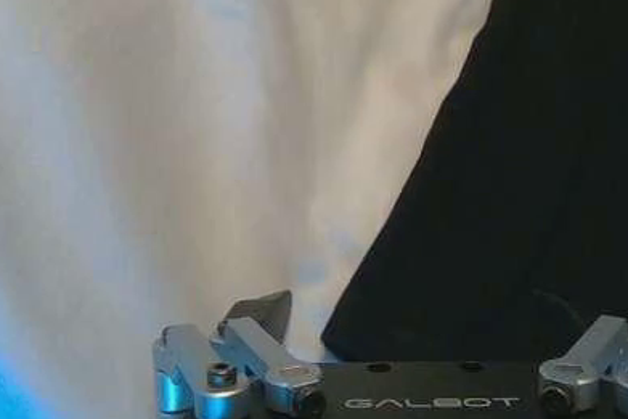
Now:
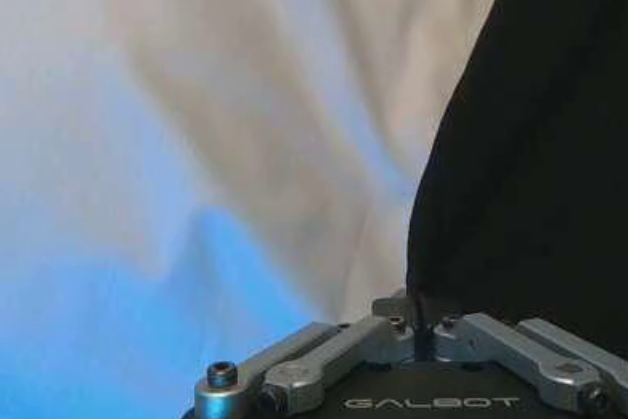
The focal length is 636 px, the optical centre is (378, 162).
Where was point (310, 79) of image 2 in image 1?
[216, 122]
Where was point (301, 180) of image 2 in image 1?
[173, 286]
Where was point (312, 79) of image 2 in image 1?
[218, 122]
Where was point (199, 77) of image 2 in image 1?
[29, 97]
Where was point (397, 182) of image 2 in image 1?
[322, 294]
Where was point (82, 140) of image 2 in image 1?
out of view
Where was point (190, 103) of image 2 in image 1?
[1, 139]
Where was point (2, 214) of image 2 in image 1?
out of view
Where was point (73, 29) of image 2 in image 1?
out of view
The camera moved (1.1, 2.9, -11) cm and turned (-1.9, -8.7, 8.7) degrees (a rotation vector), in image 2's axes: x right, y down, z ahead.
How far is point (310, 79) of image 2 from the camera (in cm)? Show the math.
Same point in image 1: (216, 122)
Lens distortion: small
Without the rotation = (216, 122) rotated by (1.9, 8.7, -8.7) degrees = (310, 119)
Disparity in y = 119 - 79 = 40 px
Pixels from centre = 119 - 162 = -43 px
Depth = (focal length * move down - pixels from centre * move ahead) / disparity = (636 * 2.9 - (-43) * (-11)) / 40 = (1844.4 - 473) / 40 = 1371.4 / 40 = 34.3 cm
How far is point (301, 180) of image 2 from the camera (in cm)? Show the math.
Same point in image 1: (173, 286)
Lens distortion: small
Without the rotation = (173, 286) rotated by (1.9, 8.7, -8.7) degrees = (294, 282)
Disparity in y = 282 - 180 = 102 px
Pixels from centre = 282 - 162 = 120 px
Depth = (focal length * move down - pixels from centre * move ahead) / disparity = (636 * 2.9 - 120 * (-11)) / 102 = (1844.4 - (-1320)) / 102 = 3164.4 / 102 = 31.0 cm
